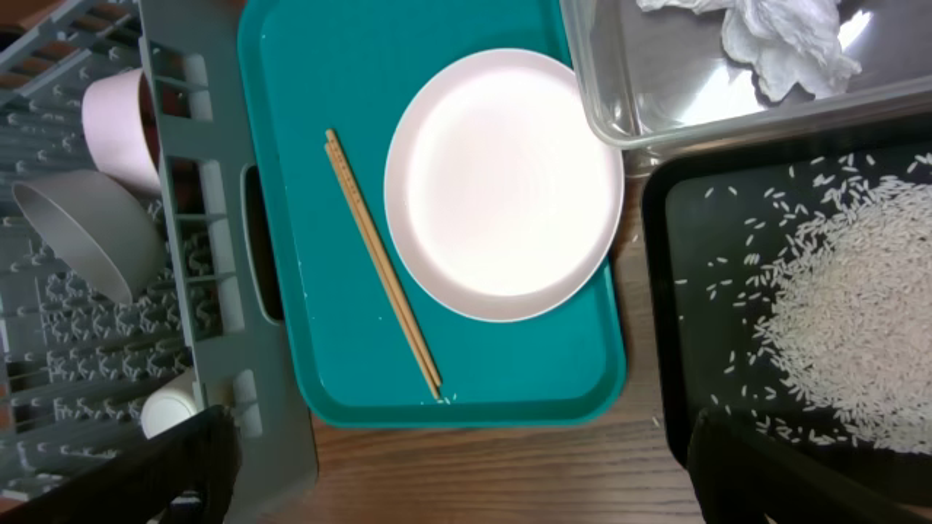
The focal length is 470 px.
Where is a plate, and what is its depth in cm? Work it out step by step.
Location: (506, 176)
Opposite edges: (434, 76), (565, 299)
Span in pixels = √((565 - 434)² + (299 - 76)²) = 259 px
Physical span ≈ 18.9 cm
Distance = focal length × physical span / span in pixels = 470 × 18.9 / 259 = 34.3 cm
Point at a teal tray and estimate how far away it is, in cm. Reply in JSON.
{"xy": [341, 57], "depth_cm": 41.0}
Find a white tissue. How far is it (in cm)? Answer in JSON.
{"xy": [778, 31], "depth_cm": 22.8}
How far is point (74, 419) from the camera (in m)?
0.598
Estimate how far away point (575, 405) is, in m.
0.334
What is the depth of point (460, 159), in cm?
36.3
